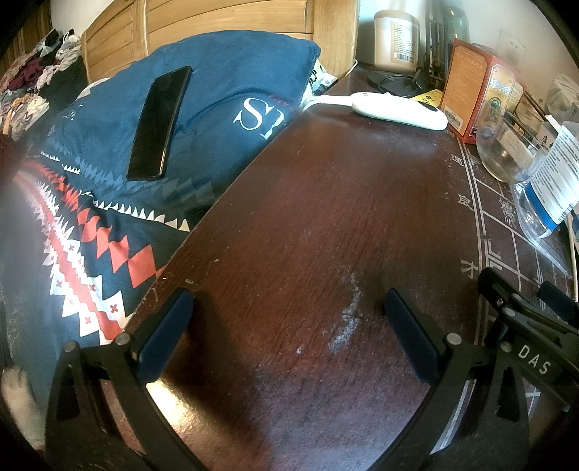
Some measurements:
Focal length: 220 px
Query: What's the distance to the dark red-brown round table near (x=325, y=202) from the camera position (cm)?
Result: about 18.4 centimeters
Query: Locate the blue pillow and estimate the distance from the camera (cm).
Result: (x=224, y=94), 31.2 centimeters
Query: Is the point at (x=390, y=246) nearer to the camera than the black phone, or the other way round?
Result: the point at (x=390, y=246)
